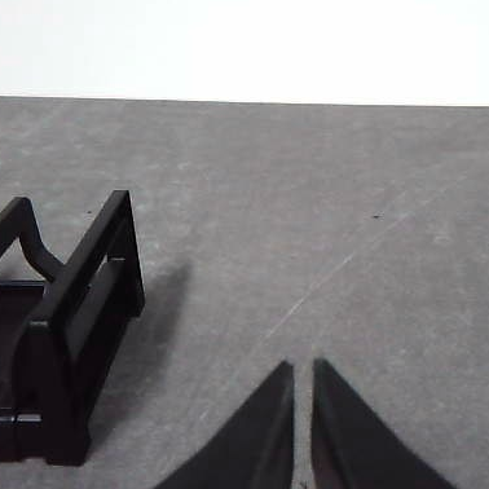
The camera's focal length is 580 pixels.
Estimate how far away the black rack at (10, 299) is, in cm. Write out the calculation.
Physical size ≈ 12.7 cm
Edge pixels: (10, 202), (10, 459)
Apparent size = 459 − 202 = 257 px
Depth = focal length × physical size / apparent size = 580 × 12.7 / 257 = 28.7 cm
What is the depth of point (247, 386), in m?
0.301
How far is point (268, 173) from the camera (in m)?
0.529
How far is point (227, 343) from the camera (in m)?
0.329
